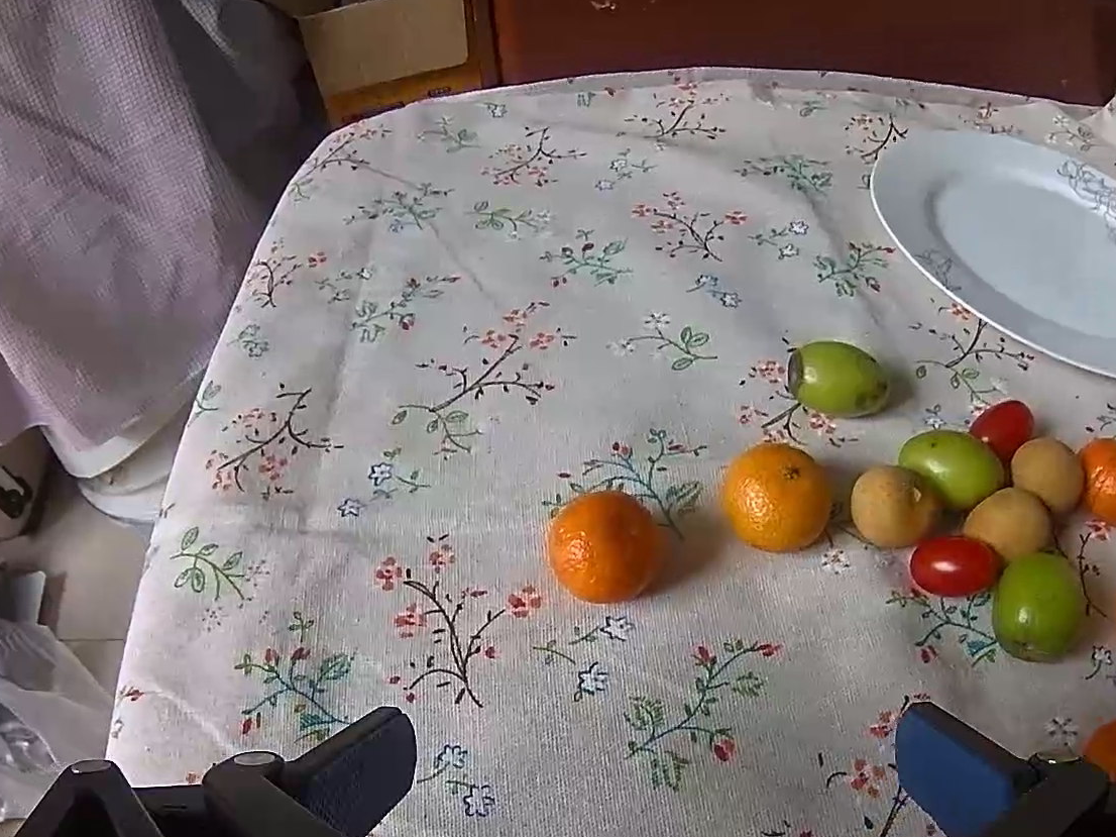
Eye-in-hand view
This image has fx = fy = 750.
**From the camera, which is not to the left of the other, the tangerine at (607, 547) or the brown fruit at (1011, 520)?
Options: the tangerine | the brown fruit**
the brown fruit

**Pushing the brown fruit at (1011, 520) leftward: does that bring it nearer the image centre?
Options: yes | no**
yes

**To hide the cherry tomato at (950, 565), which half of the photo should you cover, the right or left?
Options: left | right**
right

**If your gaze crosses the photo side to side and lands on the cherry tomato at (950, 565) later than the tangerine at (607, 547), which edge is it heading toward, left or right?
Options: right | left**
right

